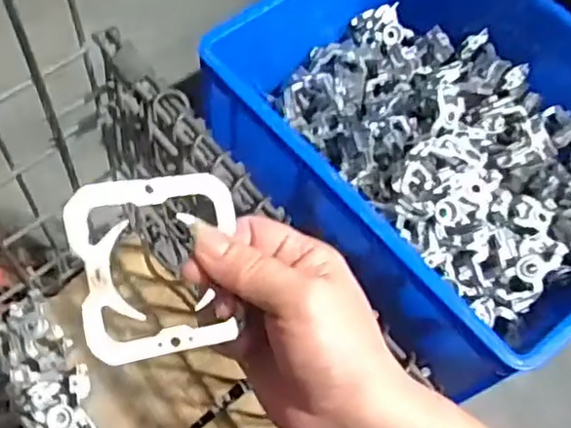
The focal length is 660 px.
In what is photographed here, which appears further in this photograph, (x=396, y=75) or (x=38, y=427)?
(x=396, y=75)

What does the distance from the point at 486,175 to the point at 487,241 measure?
107 mm

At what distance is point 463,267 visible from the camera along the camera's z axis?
0.804m

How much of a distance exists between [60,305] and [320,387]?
0.597 meters

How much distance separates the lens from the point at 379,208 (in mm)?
783

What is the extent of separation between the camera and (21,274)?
0.750m

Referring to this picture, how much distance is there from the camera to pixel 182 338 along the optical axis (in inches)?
11.04

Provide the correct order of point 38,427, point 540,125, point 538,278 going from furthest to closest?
1. point 540,125
2. point 538,278
3. point 38,427

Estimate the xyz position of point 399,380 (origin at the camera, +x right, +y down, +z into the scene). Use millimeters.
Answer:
(50, 74, 294)

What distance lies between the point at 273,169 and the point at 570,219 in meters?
0.357

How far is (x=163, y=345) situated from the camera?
275mm

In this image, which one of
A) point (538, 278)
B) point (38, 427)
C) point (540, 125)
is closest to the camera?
point (38, 427)

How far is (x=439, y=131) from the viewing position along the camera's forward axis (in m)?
0.862

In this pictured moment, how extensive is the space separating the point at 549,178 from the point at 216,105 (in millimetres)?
437

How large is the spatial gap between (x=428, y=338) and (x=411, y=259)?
0.437 feet

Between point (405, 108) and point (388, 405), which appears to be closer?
point (388, 405)

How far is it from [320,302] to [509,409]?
2.407ft

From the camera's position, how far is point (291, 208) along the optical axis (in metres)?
0.859

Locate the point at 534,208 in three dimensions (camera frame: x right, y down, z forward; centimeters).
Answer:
(30.0, -0.5, 83.9)

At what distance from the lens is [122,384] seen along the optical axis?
756 mm

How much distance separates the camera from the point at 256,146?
2.822ft

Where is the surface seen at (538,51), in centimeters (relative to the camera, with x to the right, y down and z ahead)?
(35.3, -22.8, 98.3)
